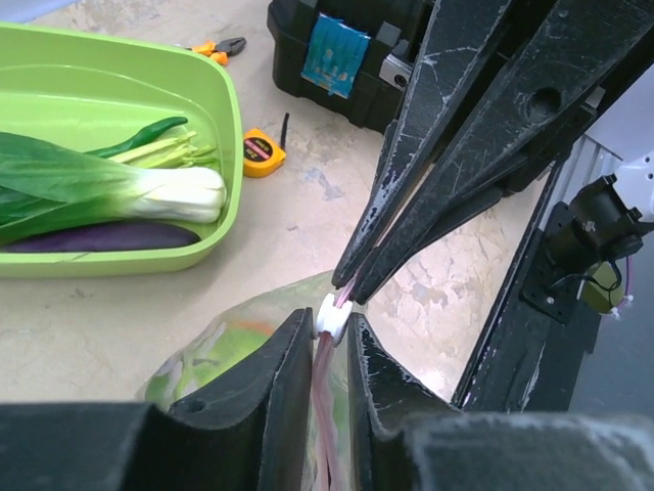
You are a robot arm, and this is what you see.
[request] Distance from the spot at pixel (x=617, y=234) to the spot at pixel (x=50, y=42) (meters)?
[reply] approx. 0.660 m
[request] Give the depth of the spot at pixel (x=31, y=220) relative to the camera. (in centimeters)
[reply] approx. 37.9 cm
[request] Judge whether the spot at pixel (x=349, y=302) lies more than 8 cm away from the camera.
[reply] yep
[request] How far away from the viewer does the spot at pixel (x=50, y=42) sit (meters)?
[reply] approx. 0.496 m
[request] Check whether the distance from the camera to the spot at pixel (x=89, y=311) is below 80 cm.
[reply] yep
